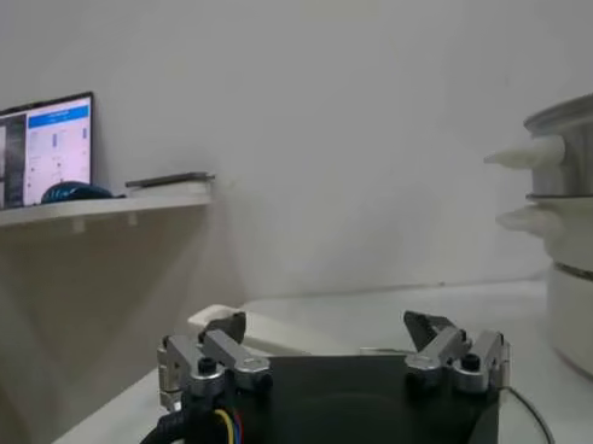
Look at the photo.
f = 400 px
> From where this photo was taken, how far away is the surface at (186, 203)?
665 millimetres
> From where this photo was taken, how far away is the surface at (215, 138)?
753 millimetres
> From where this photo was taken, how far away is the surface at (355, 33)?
676 millimetres
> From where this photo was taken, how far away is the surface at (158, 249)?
796 millimetres
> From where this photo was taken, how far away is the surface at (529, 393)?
312 millimetres
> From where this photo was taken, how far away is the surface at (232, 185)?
750 millimetres
